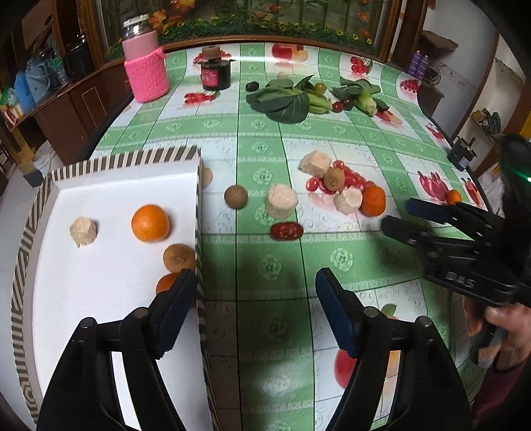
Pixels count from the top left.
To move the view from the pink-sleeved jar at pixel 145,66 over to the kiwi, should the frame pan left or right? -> Right.
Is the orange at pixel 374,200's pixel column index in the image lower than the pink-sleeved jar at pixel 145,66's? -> No.
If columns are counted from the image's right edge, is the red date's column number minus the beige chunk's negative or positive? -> Negative.
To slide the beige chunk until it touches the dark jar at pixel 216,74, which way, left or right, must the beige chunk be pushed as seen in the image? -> Right.
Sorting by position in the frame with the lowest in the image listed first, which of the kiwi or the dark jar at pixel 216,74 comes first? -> The kiwi.
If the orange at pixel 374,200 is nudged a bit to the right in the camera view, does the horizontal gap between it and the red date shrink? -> No.
